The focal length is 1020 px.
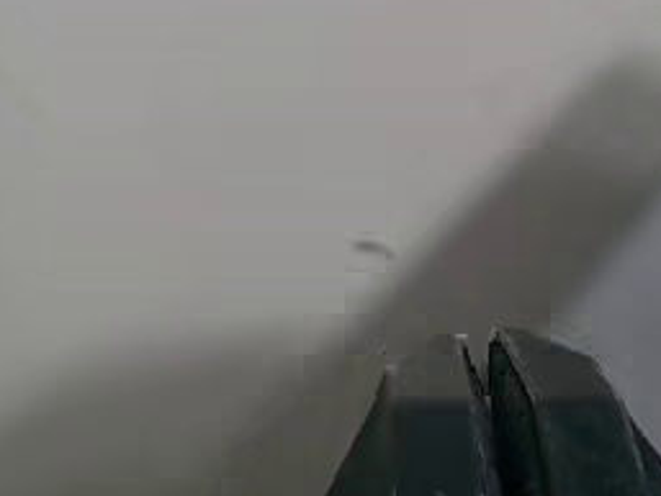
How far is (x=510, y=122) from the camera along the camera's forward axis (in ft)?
0.469

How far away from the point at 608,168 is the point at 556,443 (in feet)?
0.257

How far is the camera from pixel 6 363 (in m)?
0.119

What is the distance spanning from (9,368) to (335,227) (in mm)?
43

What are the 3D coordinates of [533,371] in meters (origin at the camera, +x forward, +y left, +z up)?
(0.079, -0.016, -0.010)

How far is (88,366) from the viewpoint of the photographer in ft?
0.395

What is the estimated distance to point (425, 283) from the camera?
13.1 cm

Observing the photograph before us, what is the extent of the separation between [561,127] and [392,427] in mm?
80

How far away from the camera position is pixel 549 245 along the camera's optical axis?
0.135 m

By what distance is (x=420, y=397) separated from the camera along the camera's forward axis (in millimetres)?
78

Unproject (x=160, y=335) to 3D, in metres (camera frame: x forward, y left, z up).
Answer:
(0.123, 0.020, -0.011)

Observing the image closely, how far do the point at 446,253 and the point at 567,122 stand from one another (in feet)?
0.092

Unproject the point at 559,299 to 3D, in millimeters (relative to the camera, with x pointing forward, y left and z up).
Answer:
(131, -30, -7)

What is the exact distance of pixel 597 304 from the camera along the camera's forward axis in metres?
0.125

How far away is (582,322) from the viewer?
124 mm

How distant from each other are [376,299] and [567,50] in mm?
50

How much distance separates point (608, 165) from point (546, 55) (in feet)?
0.064

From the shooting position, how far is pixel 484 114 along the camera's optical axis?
0.469 ft
